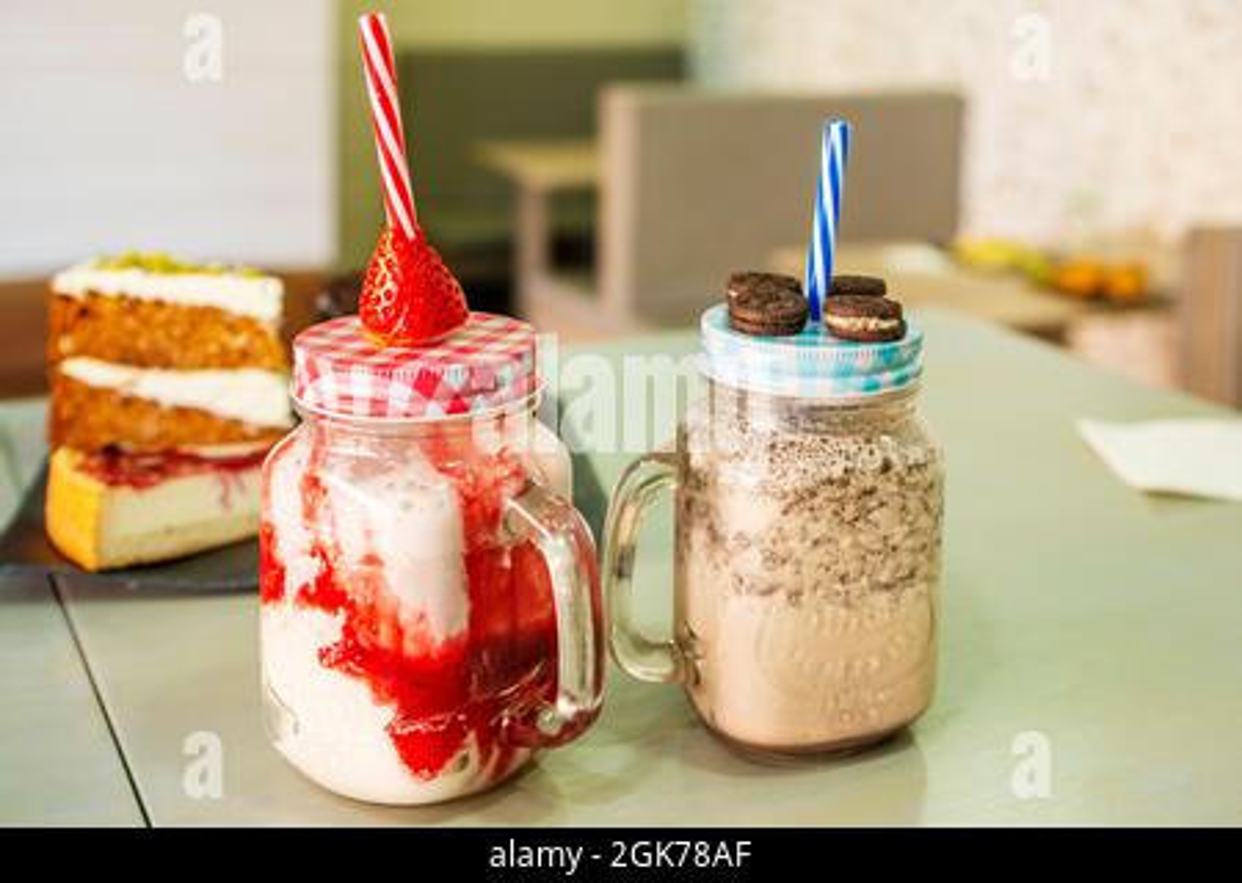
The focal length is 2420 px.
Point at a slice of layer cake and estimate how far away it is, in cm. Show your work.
Pixel: (161, 407)
Opposite edges: (131, 564), (186, 266)
Span in pixels = √((186 − 131)² + (564 − 266)²) = 303 px
Actual span ≈ 12.8 cm
Depth = focal length × actual span ÷ span in pixels = 2420 × 12.8 ÷ 303 = 102.2 cm
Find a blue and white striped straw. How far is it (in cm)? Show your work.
Pixel: (826, 213)
Opposite edges: (812, 321), (837, 120)
Span in pixels = √((837 − 812)² + (321 − 120)²) = 203 px
Actual span ≈ 6.4 cm
Depth = focal length × actual span ÷ span in pixels = 2420 × 6.4 ÷ 203 = 76.3 cm
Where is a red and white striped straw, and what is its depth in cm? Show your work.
Pixel: (387, 122)
Opposite edges: (371, 12), (407, 238)
Span in pixels = √((407 − 371)² + (238 − 12)²) = 229 px
Actual span ≈ 7.0 cm
Depth = focal length × actual span ÷ span in pixels = 2420 × 7.0 ÷ 229 = 74.0 cm
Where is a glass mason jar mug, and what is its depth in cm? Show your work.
Pixel: (420, 569)
Opposite edges: (415, 354), (431, 801)
Span in pixels = √((431 − 415)² + (801 − 354)²) = 447 px
Actual span ≈ 13.7 cm
Depth = focal length × actual span ÷ span in pixels = 2420 × 13.7 ÷ 447 = 74.2 cm
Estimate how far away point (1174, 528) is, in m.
1.026
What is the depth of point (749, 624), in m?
0.763
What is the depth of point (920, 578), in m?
0.775
